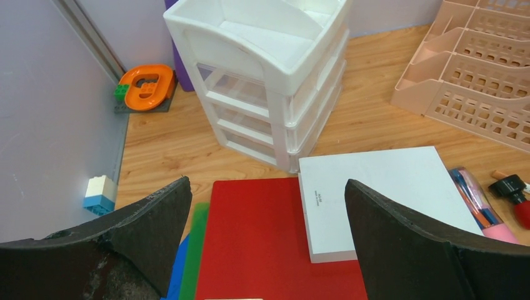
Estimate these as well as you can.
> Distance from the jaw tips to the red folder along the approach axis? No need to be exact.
around 34 millimeters
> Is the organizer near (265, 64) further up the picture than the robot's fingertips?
yes
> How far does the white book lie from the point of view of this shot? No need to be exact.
around 406 millimeters
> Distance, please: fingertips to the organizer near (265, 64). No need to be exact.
around 181 millimeters
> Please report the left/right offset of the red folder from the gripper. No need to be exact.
18 millimeters left
